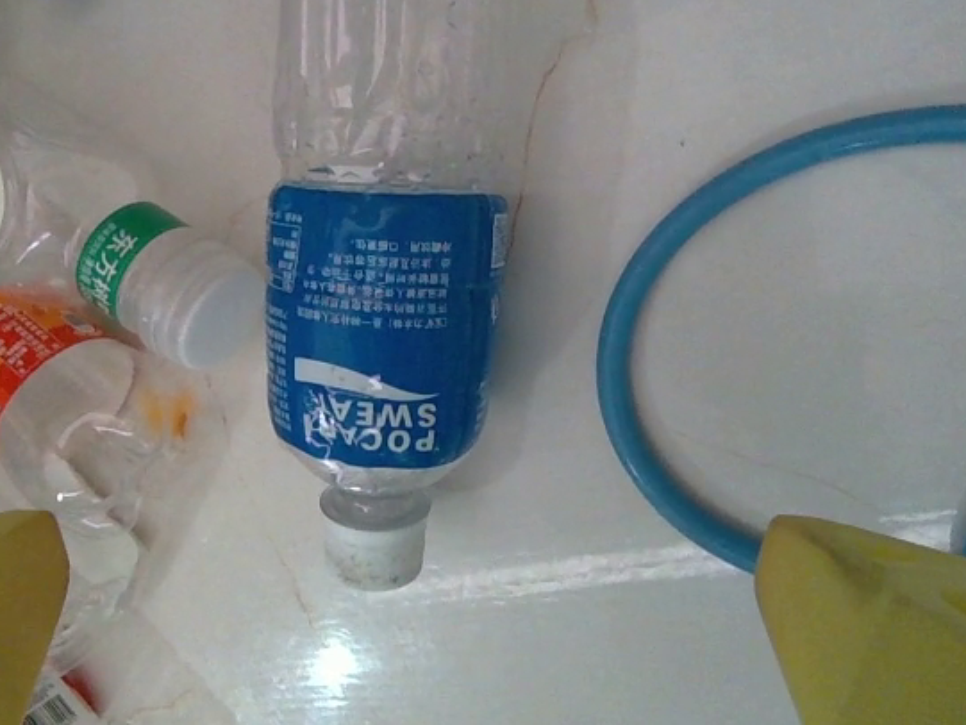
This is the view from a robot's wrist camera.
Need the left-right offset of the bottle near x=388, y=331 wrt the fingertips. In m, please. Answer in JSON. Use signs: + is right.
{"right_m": -0.005}
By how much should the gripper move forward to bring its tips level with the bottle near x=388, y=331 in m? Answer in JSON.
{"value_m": 0.073}
